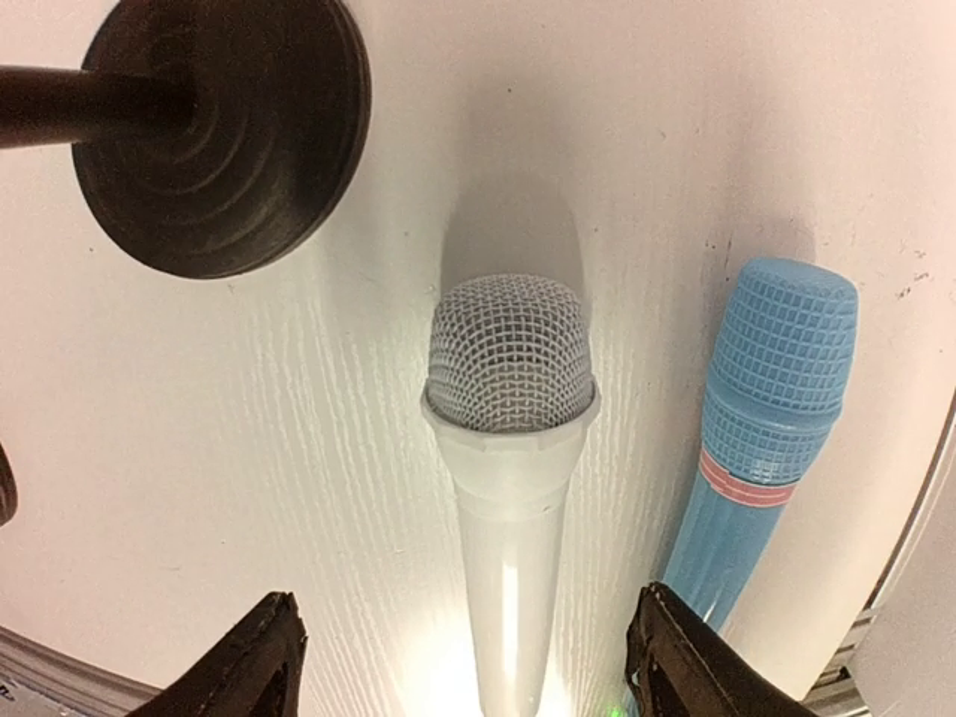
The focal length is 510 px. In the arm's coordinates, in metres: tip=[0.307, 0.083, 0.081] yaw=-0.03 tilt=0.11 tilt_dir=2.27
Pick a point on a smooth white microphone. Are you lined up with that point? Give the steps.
Smooth white microphone: at (507, 447)
Going straight down, the gripper lands at: (475, 488)
Error right in the image ~ 0.007 m
Error up in the image ~ 0.017 m
Image right, in the arm's axes = (cos(yaw), sin(yaw)) = (cos(-0.03), sin(-0.03)) = (1.000, -0.030)
Image up, in the arm's axes = (-sin(yaw), cos(yaw)) = (0.030, 1.000)
Move = error right * image right + error up * image up = 0.007 * (1.000, -0.030) + 0.017 * (0.030, 1.000) = (0.008, 0.017) m
Goal = tip + move = (0.307, 0.083) + (0.008, 0.017) = (0.315, 0.100) m
Distance to move = sqrt(0.008**2 + 0.017**2) = 0.019 m
Lined up (within 0.02 m)? 0.019 < 0.02, so yes
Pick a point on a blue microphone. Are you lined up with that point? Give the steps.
Blue microphone: at (768, 404)
Going straight down, the gripper lands at: (475, 488)
Error right in the image ~ 0.081 m
Error up in the image ~ 0.024 m
Image right, in the arm's axes = (cos(yaw), sin(yaw)) = (cos(-0.03), sin(-0.03)) = (1.000, -0.030)
Image up, in the arm's axes = (-sin(yaw), cos(yaw)) = (0.030, 1.000)
Move = error right * image right + error up * image up = 0.081 * (1.000, -0.030) + 0.024 * (0.030, 1.000) = (0.082, 0.022) m
Goal = tip + move = (0.307, 0.083) + (0.082, 0.022) = (0.389, 0.105) m
Distance to move = sqrt(0.082**2 + 0.022**2) = 0.085 m
Lined up (within 0.02 m)? 0.085 >= 0.02, so no
